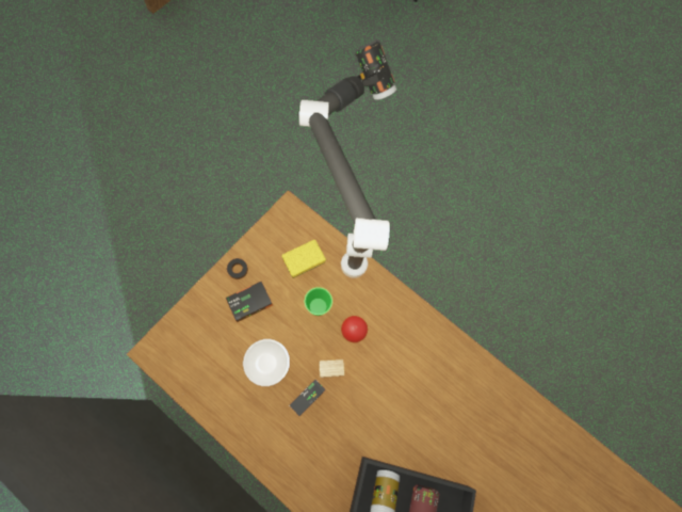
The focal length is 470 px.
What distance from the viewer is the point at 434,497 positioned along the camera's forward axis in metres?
1.204

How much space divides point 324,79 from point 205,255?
108.6cm

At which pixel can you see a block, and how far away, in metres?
(331,368), 1.321 metres

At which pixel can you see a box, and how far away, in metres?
[307,397], 1.157 metres

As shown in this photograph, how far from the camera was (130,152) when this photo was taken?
2.194 metres

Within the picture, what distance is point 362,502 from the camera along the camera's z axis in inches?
49.16

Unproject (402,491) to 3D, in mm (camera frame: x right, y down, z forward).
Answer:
(166, 638, 1263)

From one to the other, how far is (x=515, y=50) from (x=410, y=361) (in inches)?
76.93

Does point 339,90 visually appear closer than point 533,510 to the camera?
Yes

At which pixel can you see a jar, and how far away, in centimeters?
(373, 63), 122.7 centimeters

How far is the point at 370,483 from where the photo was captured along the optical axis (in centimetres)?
126.4

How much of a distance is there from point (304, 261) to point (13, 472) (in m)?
0.844

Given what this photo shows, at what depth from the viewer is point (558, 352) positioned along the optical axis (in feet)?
6.618

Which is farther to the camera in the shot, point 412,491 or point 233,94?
point 233,94

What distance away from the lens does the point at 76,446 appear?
1.030 metres

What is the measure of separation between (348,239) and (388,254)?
0.892 metres

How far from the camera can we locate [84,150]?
218.2cm

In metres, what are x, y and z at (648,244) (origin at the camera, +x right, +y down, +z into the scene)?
(1.453, -0.053, 2.198)

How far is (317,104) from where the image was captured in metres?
1.129

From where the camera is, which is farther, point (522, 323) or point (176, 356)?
point (522, 323)
